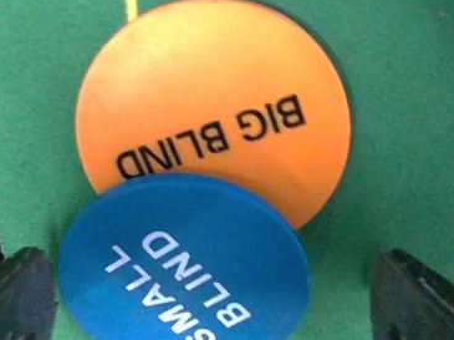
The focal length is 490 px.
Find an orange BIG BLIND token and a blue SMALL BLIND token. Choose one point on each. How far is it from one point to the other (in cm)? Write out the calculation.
Orange BIG BLIND token: pixel (217, 87), depth ~ 8.4 cm
Blue SMALL BLIND token: pixel (184, 274), depth ~ 9.3 cm
Offset across the image ~ 3.6 cm
Depth offset = 9.3 - 8.4 = 0.9 cm
Straight-line distance = sqrt(offset across the image**2 + depth offset**2) = sqrt(3.6**2 + 0.9**2) = 3.7 cm
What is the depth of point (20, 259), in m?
0.084
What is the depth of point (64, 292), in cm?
9.7
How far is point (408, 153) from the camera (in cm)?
9.0
